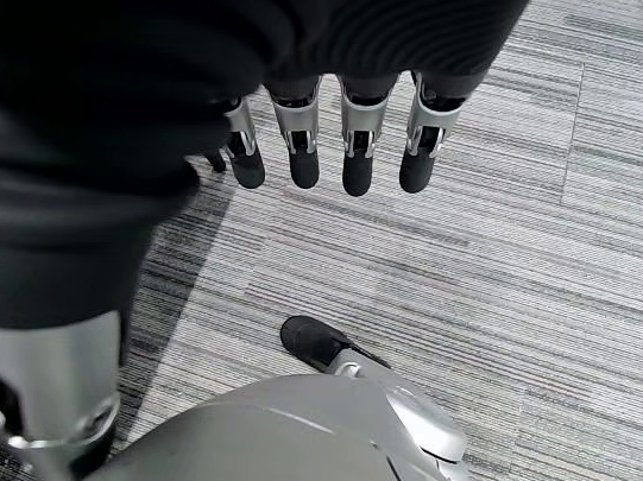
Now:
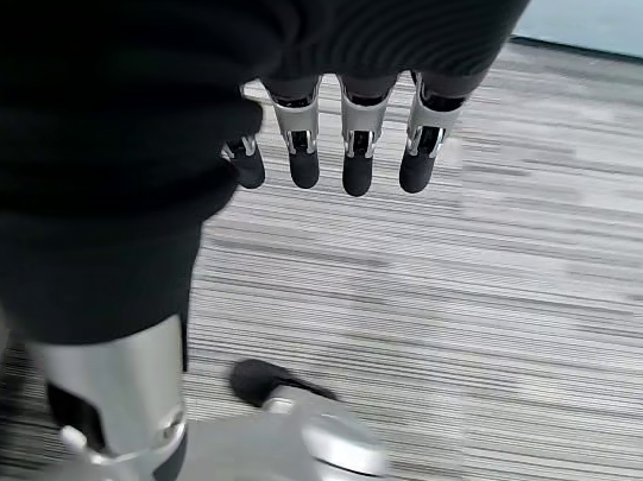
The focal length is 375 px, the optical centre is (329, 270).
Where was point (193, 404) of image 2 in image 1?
[251, 350]
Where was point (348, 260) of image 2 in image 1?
[422, 232]
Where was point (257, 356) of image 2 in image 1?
[312, 314]
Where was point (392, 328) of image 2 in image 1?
[457, 309]
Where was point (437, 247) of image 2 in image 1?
[523, 232]
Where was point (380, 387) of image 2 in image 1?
[434, 367]
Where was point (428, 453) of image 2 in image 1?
[474, 442]
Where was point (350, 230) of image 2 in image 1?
[428, 200]
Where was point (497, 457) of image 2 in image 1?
[547, 462]
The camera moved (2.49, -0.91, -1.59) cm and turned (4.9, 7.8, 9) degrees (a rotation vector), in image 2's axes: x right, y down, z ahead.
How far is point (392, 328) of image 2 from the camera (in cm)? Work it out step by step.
In image 1: (457, 309)
Lens distortion: small
With the camera's turn undone = (457, 309) rotated by (-4.9, -7.8, -9) degrees = (410, 323)
Shift in x = 410 − 392 = 18 px
Pixels from centre = 410 − 329 = 81 px
Depth = (focal length × move right − pixels from centre × move ahead) ÷ shift = (375 × 2.49 − 81 × (-1.59)) ÷ 18 = (933.75 − (-128.79)) ÷ 18 = 1062.54 ÷ 18 = 59.0 cm
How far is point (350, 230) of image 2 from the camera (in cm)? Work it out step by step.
In image 1: (428, 200)
Lens distortion: small
With the camera's turn undone = (428, 200) rotated by (-4.9, -7.8, -9) degrees = (365, 224)
Shift in x = 365 − 350 = 15 px
Pixels from centre = 365 − 329 = 36 px
Depth = (focal length × move right − pixels from centre × move ahead) ÷ shift = (375 × 2.49 − 36 × (-1.59)) ÷ 15 = (933.75 − (-57.24)) ÷ 15 = 990.99 ÷ 15 = 66.1 cm
